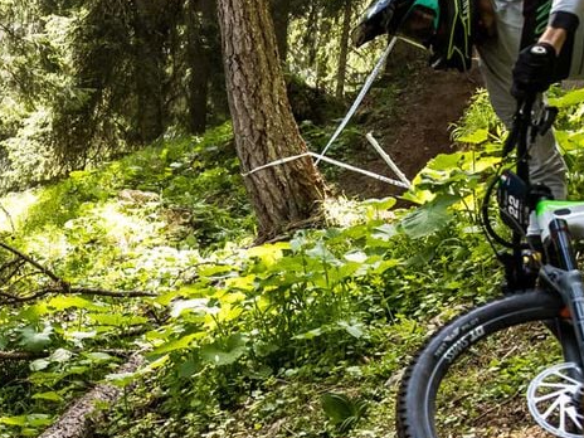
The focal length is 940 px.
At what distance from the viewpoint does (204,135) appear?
17.4m

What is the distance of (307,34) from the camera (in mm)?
20899

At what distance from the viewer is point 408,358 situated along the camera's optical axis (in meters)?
5.45

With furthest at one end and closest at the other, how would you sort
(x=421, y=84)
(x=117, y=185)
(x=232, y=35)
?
(x=421, y=84) > (x=117, y=185) > (x=232, y=35)

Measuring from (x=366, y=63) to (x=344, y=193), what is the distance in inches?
506

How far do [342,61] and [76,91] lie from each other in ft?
28.2

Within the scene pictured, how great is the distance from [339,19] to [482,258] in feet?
50.1

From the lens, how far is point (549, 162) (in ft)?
13.7

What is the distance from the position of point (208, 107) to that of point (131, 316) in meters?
10.9

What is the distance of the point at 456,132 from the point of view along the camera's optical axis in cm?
917

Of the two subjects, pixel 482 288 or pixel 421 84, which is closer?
pixel 482 288

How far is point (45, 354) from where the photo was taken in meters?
8.12

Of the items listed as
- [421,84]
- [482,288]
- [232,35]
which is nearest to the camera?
[482,288]

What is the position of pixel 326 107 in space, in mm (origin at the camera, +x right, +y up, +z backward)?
(685, 2065, -17805)

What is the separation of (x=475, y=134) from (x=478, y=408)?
2.56 metres

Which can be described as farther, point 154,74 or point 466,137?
point 154,74

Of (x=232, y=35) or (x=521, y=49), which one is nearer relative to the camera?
(x=521, y=49)

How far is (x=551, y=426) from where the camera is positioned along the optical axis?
3.36 metres

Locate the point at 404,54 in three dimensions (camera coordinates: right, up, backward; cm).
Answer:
(237, 340, -1966)

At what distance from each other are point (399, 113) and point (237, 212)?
4985 millimetres

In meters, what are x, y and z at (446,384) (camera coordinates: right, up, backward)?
(0.72, -0.77, -4.28)

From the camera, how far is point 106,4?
18.9 metres

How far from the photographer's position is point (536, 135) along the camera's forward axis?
12.4 feet
